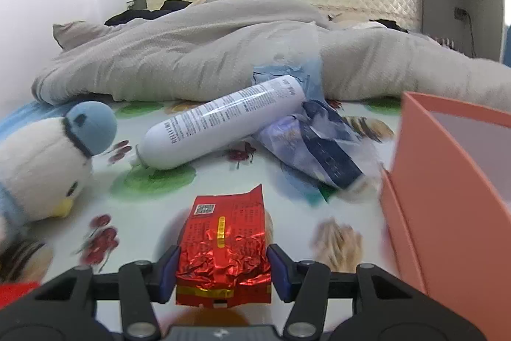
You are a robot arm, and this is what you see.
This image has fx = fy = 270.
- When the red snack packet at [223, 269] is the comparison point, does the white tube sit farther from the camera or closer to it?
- farther
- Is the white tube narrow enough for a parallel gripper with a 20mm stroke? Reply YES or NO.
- NO
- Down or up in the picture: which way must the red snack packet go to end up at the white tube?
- up
